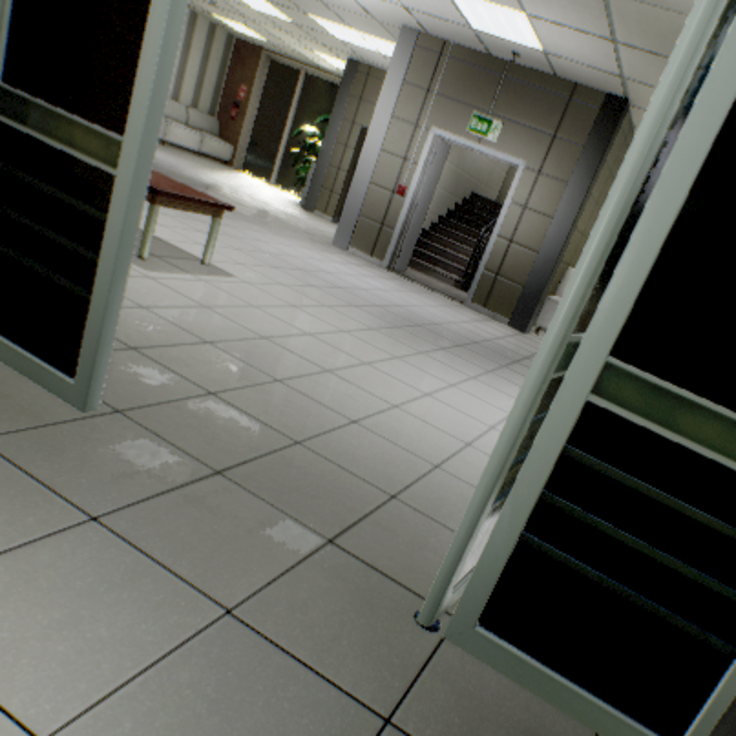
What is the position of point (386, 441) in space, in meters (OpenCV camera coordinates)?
(0.11, 0.38, 2.97)

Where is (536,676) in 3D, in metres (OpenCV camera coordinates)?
(0.48, 0.89, 1.57)

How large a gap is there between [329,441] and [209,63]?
1728 cm

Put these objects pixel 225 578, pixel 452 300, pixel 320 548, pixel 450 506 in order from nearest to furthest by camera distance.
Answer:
pixel 225 578, pixel 320 548, pixel 450 506, pixel 452 300

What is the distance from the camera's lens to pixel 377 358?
4355 millimetres

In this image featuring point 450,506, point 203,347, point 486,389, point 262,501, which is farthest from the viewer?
point 486,389

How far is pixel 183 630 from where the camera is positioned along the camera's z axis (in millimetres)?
1465

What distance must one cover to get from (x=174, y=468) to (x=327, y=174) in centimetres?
1235

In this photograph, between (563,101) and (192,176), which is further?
(192,176)

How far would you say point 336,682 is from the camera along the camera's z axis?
56.6 inches

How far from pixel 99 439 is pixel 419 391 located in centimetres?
219

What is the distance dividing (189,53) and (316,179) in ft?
19.6

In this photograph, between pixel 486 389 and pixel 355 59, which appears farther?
pixel 355 59

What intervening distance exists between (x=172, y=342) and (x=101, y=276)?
1.12 m

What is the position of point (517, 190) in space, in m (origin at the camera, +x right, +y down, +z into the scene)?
(2.15, -2.48, 8.20)

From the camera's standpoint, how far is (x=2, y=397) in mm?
2240

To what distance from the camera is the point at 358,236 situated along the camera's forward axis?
946 centimetres

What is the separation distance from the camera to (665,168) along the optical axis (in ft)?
4.29

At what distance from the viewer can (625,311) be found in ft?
4.51

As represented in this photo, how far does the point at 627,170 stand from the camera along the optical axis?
133cm

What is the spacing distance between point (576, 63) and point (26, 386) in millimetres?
7025

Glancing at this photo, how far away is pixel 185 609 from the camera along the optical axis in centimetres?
153

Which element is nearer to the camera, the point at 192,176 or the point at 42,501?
the point at 42,501
